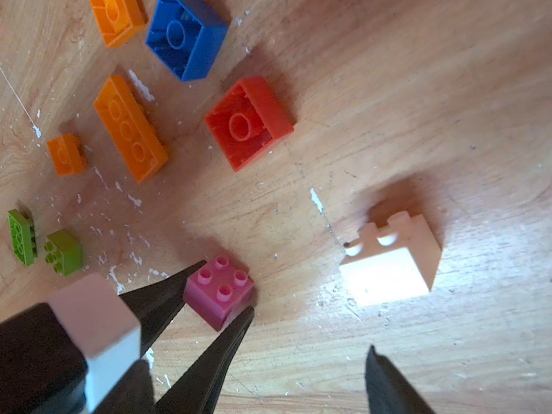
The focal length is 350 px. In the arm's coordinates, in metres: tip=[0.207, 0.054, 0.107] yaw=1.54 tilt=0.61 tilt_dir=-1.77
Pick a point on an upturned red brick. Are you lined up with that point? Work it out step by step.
Upturned red brick: at (250, 122)
Spot straight below the gripper: (351, 257)
Gap right in the image ≈ -0.057 m
Gap up in the image ≈ 0.046 m
Image right, in the arm's axes = (cos(yaw), sin(yaw)) = (cos(1.54), sin(1.54)) = (0.031, 1.000)
Image up, in the arm's axes = (-sin(yaw), cos(yaw)) = (-1.000, 0.031)
Move = gap right × image right + gap up × image up = -0.057 × (0.031, 1.000) + 0.046 × (-1.000, 0.031) = (-0.048, -0.056) m
Goal = tip + move = (0.207, 0.054) + (-0.048, -0.056) = (0.159, -0.002) m
Length of the move = √((-0.048)² + (-0.056)²) = 0.074 m
Lined up (within 0.02 m)? 0.074 ≥ 0.02, so no
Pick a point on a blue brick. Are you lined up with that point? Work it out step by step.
Blue brick: at (187, 32)
Spot straight below the gripper: (351, 257)
Gap right in the image ≈ -0.097 m
Gap up in the image ≈ 0.083 m
Image right, in the arm's axes = (cos(yaw), sin(yaw)) = (cos(1.54), sin(1.54)) = (0.031, 1.000)
Image up, in the arm's axes = (-sin(yaw), cos(yaw)) = (-1.000, 0.031)
Move = gap right × image right + gap up × image up = -0.097 × (0.031, 1.000) + 0.083 × (-1.000, 0.031) = (-0.086, -0.094) m
Goal = tip + move = (0.207, 0.054) + (-0.086, -0.094) = (0.121, -0.040) m
Length of the move = √((-0.086)² + (-0.094)²) = 0.127 m
Lined up (within 0.02 m)? 0.127 ≥ 0.02, so no
